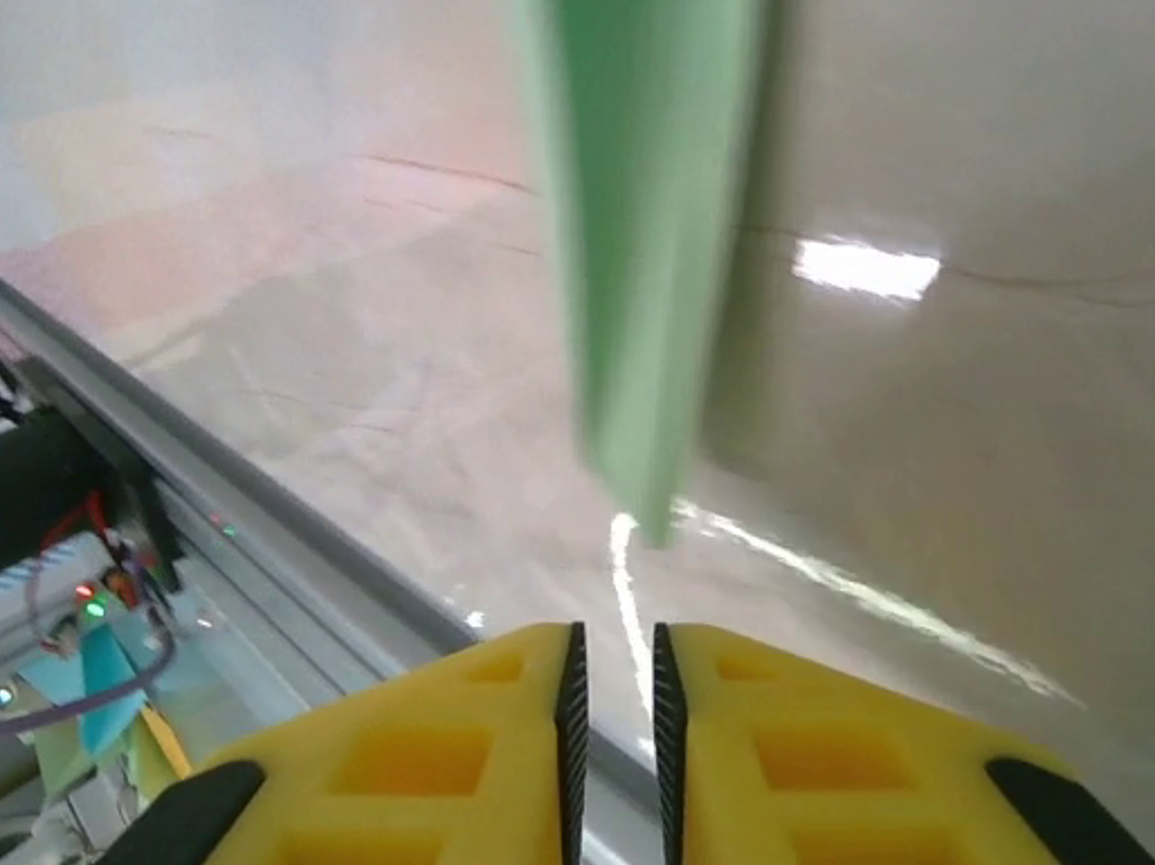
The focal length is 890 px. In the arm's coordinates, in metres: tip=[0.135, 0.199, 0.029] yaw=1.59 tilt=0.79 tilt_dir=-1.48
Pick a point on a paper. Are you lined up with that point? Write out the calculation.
Paper: at (652, 129)
Spot straight below the gripper: (745, 563)
Gap right in the picture ≈ -0.013 m
Gap up in the picture ≈ 0.051 m
Picture right, in the arm's axes = (cos(yaw), sin(yaw)) = (cos(1.59), sin(1.59)) = (-0.019, 1.000)
Picture up, in the arm's axes = (-sin(yaw), cos(yaw)) = (-1.000, -0.019)
Move = gap right · picture right + gap up · picture up = -0.013 · (-0.019, 1.000) + 0.051 · (-1.000, -0.019) = (-0.051, -0.014) m
New position = tip + move = (0.135, 0.199) + (-0.051, -0.014) = (0.084, 0.185) m
Length of the move = √((-0.051)² + (-0.014)²) = 0.053 m
Lined up (within 0.02 m)? 0.053 ≥ 0.02, so no
